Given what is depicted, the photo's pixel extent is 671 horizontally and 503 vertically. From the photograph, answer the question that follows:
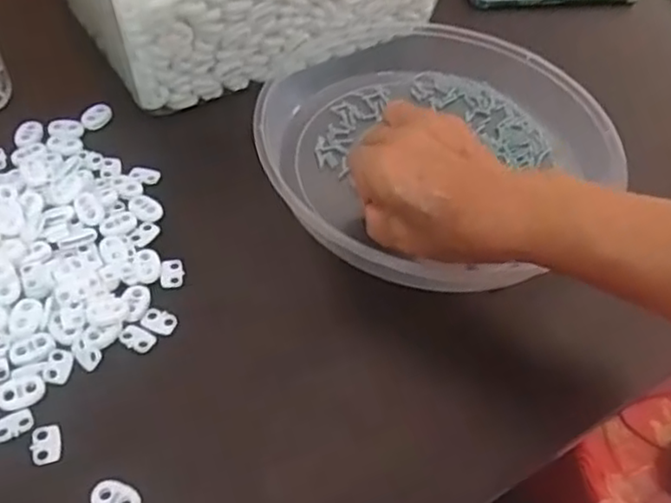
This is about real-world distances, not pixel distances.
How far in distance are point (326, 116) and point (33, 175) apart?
19.9 cm

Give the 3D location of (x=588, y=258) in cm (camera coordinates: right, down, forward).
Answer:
(12.0, 0.3, 32.2)

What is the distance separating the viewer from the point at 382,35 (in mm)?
544

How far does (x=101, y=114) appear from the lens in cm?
46.8

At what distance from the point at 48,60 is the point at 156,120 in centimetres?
18.4

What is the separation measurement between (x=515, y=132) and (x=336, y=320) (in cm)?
19.1

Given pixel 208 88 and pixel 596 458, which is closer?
pixel 208 88

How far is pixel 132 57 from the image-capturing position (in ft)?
1.427

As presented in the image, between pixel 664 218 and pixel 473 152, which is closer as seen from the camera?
pixel 664 218

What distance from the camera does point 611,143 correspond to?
17.99 inches

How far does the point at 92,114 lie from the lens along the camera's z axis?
1.522 ft

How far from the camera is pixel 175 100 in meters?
0.472

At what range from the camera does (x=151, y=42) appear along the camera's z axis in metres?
0.422

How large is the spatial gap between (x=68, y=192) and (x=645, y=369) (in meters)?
0.356

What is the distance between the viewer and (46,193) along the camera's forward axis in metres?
0.409

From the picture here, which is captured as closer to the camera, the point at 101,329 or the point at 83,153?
the point at 101,329

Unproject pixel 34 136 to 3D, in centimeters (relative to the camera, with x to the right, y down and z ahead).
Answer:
(-19.8, -7.6, 44.7)

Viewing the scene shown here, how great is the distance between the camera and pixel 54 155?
43.6 centimetres

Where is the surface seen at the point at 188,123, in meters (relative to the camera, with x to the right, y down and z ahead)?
(-0.105, -0.092, 0.486)

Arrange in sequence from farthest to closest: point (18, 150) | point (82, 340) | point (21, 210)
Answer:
point (18, 150) > point (21, 210) > point (82, 340)

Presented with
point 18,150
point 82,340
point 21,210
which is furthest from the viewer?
point 18,150

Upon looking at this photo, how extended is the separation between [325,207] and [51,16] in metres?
0.332

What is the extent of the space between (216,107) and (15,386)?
243 millimetres
